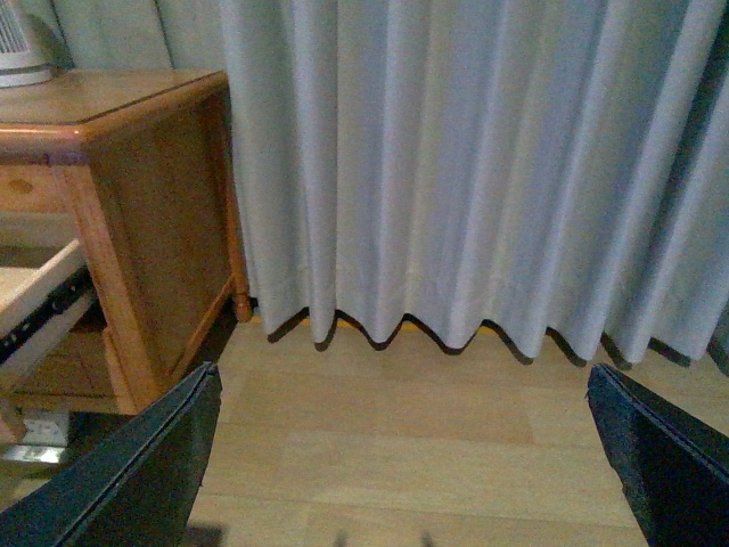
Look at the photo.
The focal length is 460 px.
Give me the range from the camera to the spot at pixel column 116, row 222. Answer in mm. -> 500 millimeters
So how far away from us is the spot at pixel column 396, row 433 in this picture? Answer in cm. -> 74.9 centimeters
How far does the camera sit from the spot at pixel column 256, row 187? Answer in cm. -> 76.3 centimeters
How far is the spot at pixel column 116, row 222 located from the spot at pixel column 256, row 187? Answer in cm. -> 29.4 centimeters
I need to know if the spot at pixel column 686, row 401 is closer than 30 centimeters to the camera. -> no
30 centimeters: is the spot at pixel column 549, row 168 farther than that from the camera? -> yes
